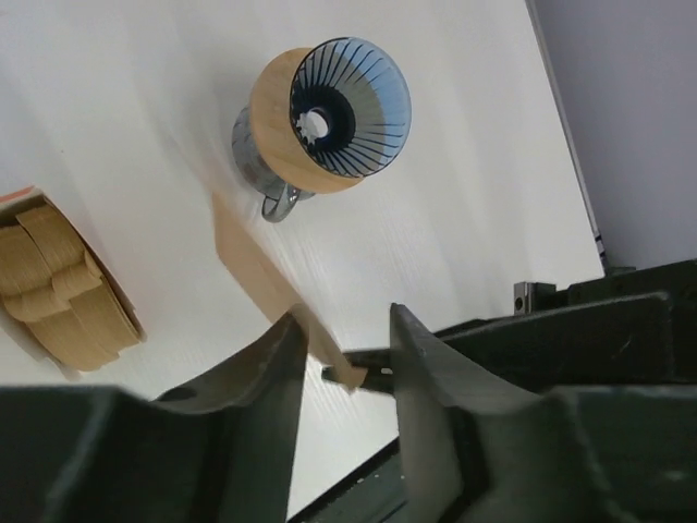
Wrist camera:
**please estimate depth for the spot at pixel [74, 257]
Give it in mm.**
264

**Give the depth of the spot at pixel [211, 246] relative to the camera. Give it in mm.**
411

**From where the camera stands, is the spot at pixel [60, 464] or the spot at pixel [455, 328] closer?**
spot at pixel [60, 464]

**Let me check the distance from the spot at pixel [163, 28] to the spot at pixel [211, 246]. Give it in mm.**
209

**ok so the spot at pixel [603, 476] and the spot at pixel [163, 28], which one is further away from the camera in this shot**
spot at pixel [163, 28]

